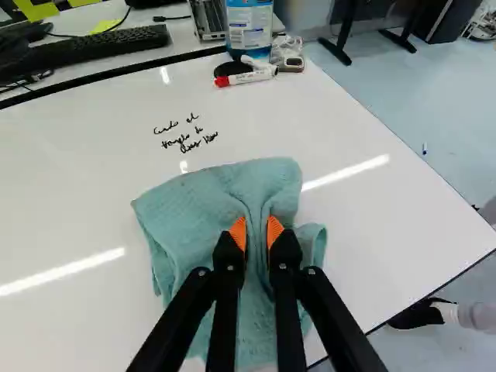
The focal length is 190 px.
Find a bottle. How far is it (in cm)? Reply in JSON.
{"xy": [249, 17], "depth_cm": 37.5}
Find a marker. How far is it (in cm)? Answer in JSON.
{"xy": [259, 75], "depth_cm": 38.9}
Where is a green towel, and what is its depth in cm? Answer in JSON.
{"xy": [183, 215], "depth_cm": 20.4}
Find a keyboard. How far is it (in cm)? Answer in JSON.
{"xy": [73, 50], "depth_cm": 42.2}
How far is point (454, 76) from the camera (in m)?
1.81
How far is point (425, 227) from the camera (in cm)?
23.3
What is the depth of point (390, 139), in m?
0.31
